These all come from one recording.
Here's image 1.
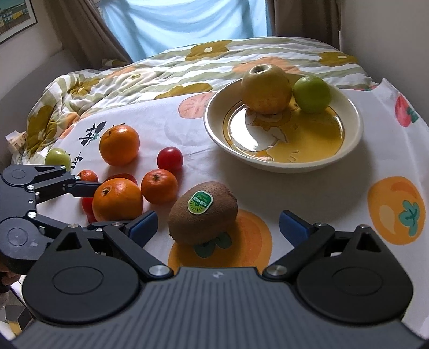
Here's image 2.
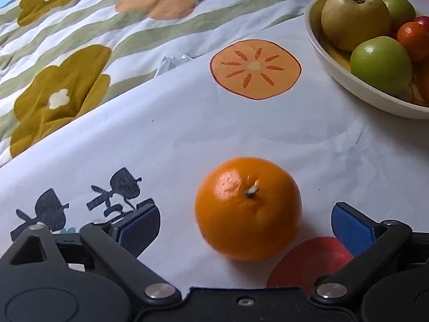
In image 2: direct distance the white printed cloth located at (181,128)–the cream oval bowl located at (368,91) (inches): 6.0
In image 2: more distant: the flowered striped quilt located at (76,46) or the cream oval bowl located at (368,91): flowered striped quilt
